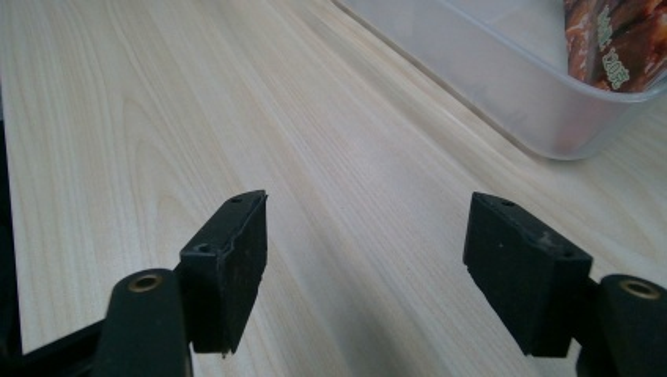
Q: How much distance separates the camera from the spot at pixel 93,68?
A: About 0.233 m.
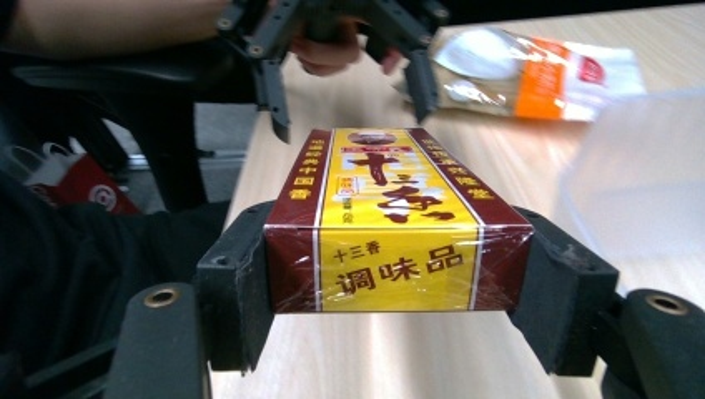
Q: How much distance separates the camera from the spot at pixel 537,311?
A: About 0.077 m.
